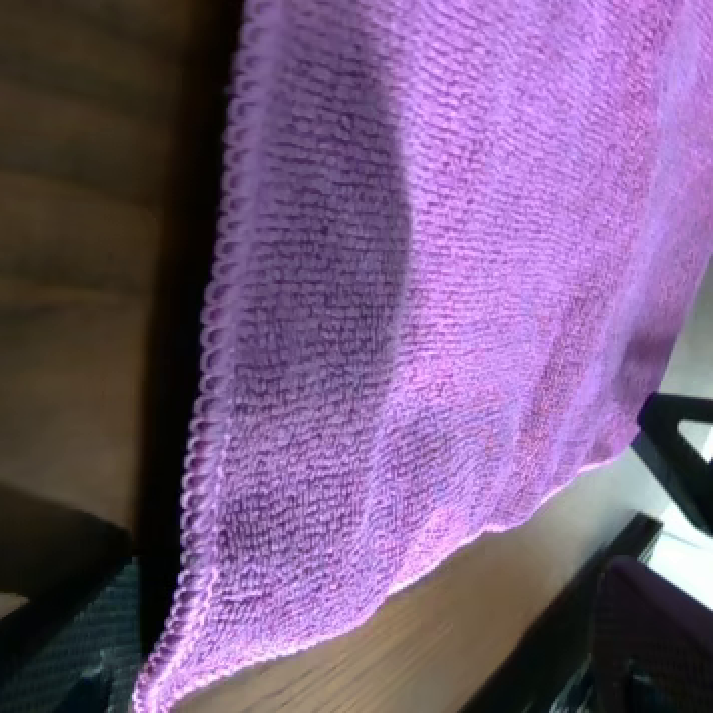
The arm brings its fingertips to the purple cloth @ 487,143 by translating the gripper 0.03 metres to the right, 0.05 metres up and 0.06 metres forward.
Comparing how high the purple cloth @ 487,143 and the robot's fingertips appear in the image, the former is higher.
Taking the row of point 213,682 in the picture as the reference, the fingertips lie above it.
